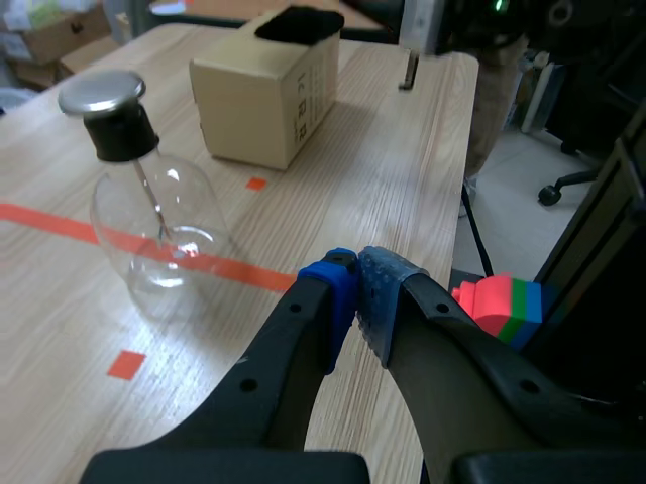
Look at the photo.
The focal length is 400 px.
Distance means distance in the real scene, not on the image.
line length pixel (84, 314) to pixel (591, 105): 67.1 inches
closer one (pixel (292, 229), pixel (591, 105)): pixel (292, 229)
d(pixel (169, 115), pixel (589, 113)): 60.2 inches
pixel (584, 293) distance from lens: 8.1 inches
closer to camera (pixel (276, 185) vs pixel (84, 314)): pixel (84, 314)
camera-nearest of pixel (169, 115) and pixel (589, 113): pixel (169, 115)
